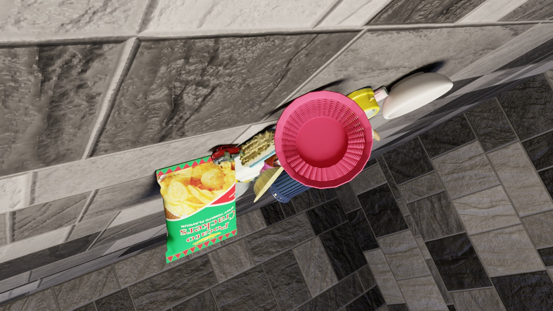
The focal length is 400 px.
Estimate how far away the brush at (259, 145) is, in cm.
91.1
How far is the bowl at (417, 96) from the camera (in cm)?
98.4
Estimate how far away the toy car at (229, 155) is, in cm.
87.7
